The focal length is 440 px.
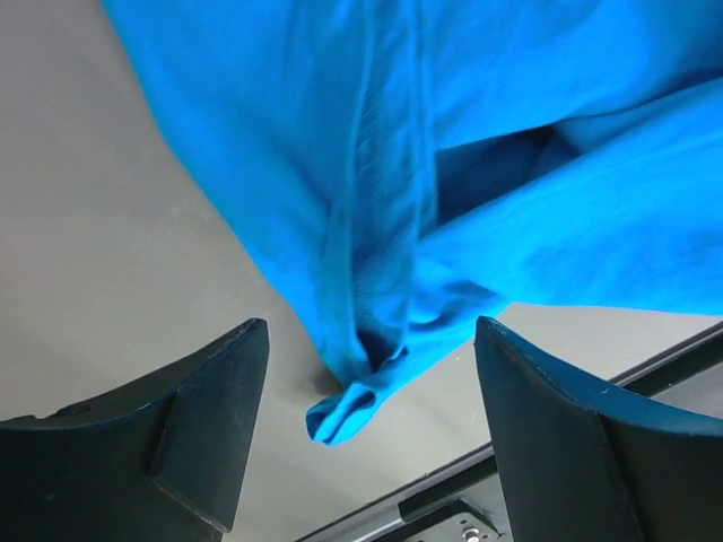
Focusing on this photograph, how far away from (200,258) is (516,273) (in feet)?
0.413

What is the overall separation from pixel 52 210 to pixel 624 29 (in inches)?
7.80

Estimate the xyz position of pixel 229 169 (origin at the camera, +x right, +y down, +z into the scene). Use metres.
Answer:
(-0.047, -0.035, 0.151)

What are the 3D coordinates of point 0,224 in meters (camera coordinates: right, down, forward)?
(-0.134, -0.017, 0.160)

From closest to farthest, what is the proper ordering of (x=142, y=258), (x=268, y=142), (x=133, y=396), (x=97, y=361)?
1. (x=133, y=396)
2. (x=268, y=142)
3. (x=142, y=258)
4. (x=97, y=361)

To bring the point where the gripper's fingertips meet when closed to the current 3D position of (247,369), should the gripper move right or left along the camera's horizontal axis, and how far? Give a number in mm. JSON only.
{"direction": "left", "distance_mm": 35}

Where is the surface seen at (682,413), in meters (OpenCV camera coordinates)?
(0.050, 0.023, 0.070)

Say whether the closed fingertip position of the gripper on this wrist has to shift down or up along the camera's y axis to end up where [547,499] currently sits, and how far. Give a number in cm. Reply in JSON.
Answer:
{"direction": "down", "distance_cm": 2.6}

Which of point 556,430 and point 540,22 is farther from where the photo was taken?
point 540,22

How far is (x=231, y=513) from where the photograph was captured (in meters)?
0.112

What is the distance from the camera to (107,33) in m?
0.131

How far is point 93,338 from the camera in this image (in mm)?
197

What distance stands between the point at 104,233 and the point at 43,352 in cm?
7.4

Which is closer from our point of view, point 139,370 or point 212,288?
point 212,288

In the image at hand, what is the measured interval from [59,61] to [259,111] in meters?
0.061

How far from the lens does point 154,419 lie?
73 mm

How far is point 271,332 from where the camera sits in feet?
0.692

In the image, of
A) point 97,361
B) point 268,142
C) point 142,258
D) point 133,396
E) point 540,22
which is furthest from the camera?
point 97,361

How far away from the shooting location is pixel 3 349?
19.3cm

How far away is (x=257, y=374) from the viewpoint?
0.135 m

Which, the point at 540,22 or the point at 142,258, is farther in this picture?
the point at 142,258

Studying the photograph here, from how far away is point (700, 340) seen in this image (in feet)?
0.908

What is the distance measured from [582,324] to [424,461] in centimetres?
14.2

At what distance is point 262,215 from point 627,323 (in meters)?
0.214

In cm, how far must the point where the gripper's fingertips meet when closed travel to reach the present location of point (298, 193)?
5.2

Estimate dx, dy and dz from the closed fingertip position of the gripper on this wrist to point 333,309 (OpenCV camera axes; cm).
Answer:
(-1.3, -0.5, 1.5)

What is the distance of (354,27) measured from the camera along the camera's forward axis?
0.127m
